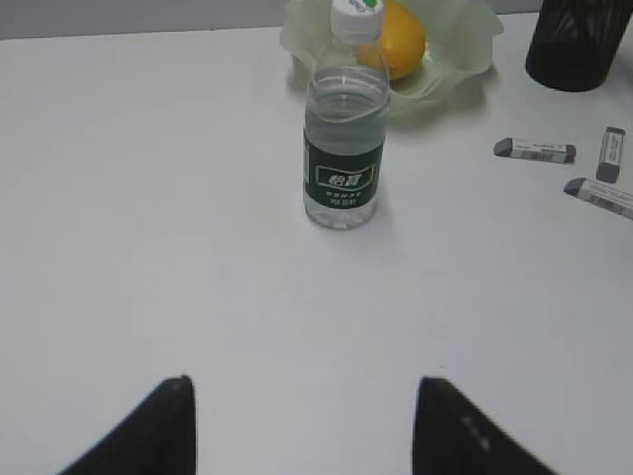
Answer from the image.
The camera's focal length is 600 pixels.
the bottle cap near (356, 10) lateral displacement from the jaws: 3.5 cm to the right
approach-axis distance from fingertips to the bottle cap near (356, 10): 29.2 cm
required vertical fingertip shift to the bottle cap near (356, 10), wrist frame: 8.3 cm up
